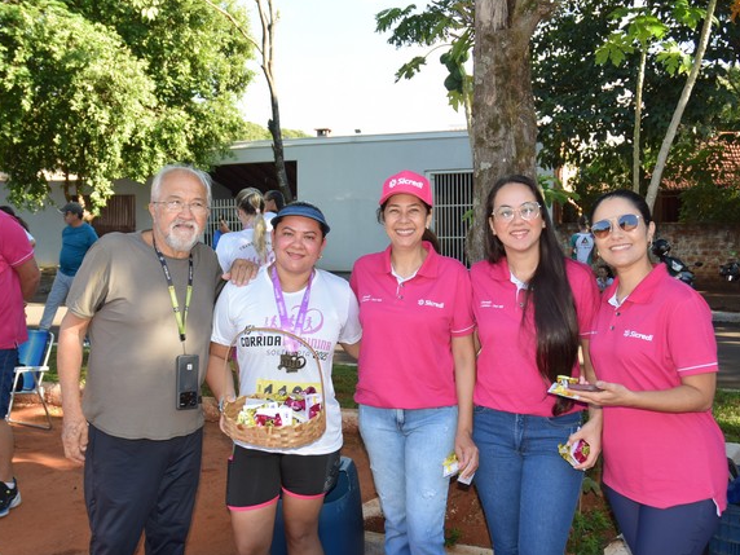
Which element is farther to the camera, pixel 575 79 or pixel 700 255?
pixel 700 255

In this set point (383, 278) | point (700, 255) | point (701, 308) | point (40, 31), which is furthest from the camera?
point (700, 255)

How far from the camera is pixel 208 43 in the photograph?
2039 cm

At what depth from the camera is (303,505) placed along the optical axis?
314cm

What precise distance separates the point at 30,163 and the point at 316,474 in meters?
17.7

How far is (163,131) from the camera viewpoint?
749 inches

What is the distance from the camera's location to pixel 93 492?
3.03 m

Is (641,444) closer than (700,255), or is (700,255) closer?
(641,444)

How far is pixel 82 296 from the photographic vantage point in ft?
9.69

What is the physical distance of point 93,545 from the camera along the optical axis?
3.03 meters

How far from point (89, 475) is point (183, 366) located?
61 cm

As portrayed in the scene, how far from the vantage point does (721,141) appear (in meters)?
19.4

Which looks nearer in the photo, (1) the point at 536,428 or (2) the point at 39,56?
(1) the point at 536,428

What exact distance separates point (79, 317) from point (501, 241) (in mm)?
1838

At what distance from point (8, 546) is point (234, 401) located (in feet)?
8.33

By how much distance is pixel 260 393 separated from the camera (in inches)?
121

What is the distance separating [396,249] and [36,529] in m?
3.28

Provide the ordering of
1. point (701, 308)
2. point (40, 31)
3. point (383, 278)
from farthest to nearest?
point (40, 31)
point (383, 278)
point (701, 308)

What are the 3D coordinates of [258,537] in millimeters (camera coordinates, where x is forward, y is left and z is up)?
(3087, 482, -1118)

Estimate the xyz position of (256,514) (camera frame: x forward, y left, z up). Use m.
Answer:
(3.06, 0.48, -1.01)

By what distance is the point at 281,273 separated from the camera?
3204mm

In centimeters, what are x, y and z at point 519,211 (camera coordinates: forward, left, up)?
(303, -62, 28)

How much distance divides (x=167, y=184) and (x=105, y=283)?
1.67 ft
